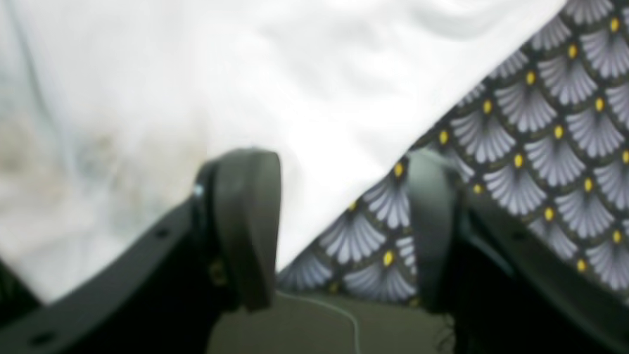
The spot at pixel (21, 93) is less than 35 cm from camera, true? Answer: Yep.
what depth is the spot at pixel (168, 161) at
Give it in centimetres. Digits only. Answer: 15
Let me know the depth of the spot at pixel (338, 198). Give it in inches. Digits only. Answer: 6
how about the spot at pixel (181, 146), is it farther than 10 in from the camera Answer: Nope.
